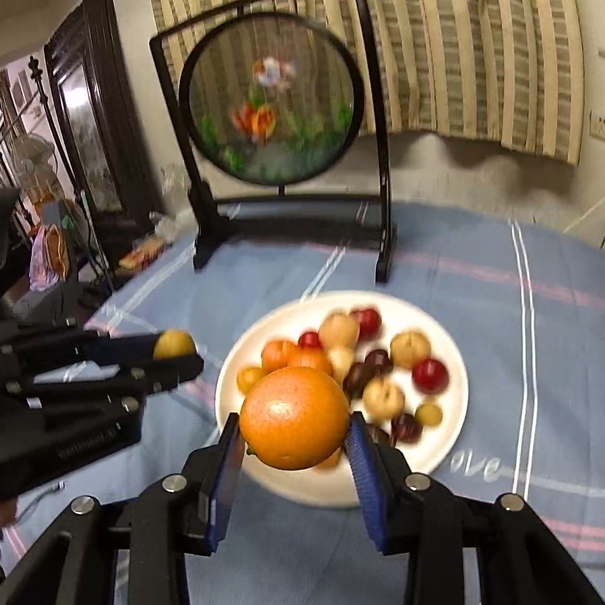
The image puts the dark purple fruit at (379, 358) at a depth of 0.33 metres.
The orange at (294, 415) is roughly 0.04 metres across.
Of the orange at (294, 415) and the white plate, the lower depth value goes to the orange.
